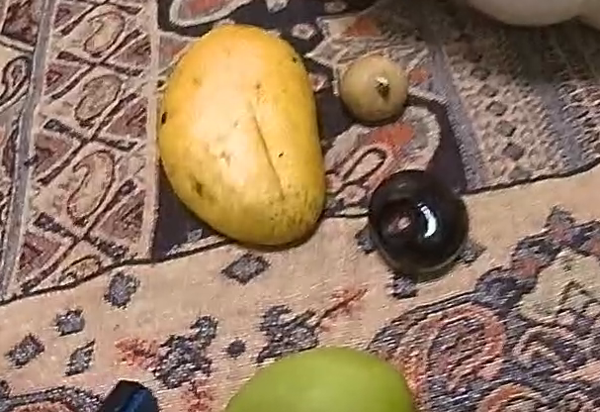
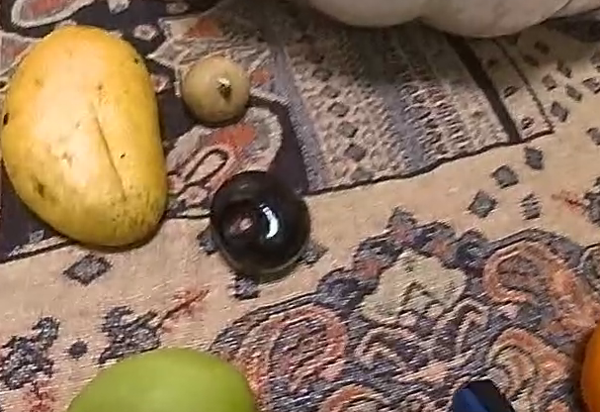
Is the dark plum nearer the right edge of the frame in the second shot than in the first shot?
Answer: no
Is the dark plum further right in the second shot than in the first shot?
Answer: no
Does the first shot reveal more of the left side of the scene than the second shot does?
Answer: yes
